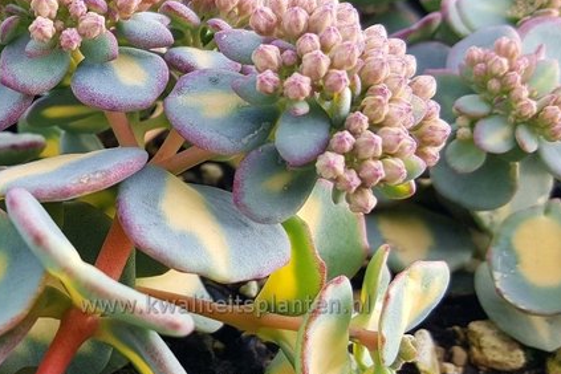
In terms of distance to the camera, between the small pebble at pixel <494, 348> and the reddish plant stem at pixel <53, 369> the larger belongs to the small pebble.
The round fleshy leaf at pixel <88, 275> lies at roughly 13.4cm from the camera.
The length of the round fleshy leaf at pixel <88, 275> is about 2.1cm.
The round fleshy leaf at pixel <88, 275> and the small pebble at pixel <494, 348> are 7.5cm apart.
